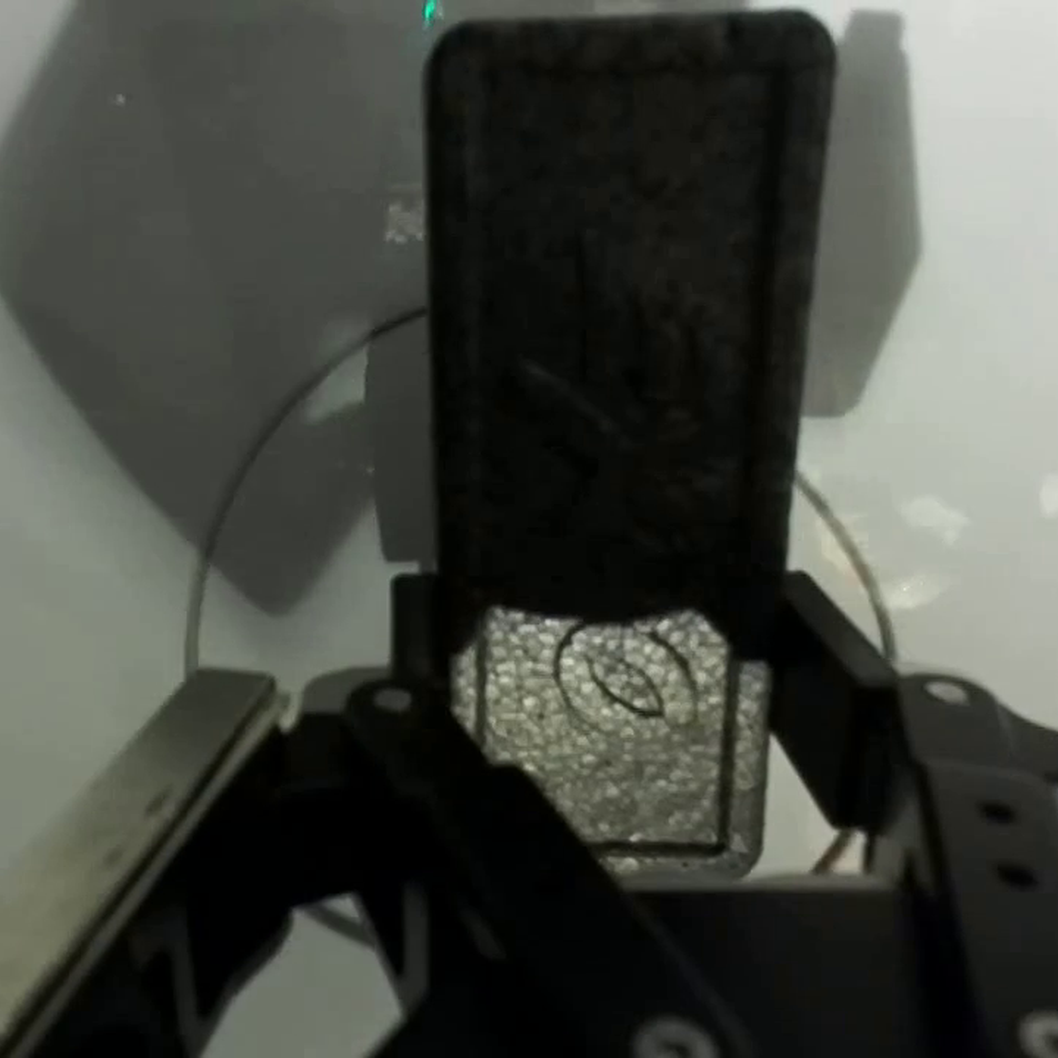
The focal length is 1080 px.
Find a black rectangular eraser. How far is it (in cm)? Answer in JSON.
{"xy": [628, 130], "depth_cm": 12.8}
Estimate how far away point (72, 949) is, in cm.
8.5
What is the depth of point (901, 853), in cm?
10.4
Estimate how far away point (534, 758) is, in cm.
15.2
